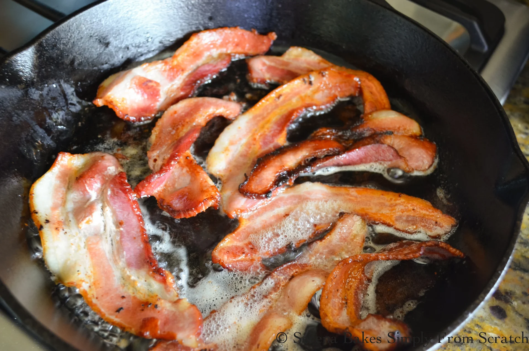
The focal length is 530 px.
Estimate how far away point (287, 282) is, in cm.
26.2
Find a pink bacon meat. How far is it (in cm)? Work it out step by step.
Location: (317, 214)
Endpoints: (218, 244), (453, 218)
Size in the image = √((453 - 218)² + (244 - 218)²) = 236 px
Real size ≈ 12.5 cm
Distance = focal length · real size / size in the image = 530 · 12.5 / 236 = 28.1 cm
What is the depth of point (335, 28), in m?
0.34
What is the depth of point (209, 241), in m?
0.28
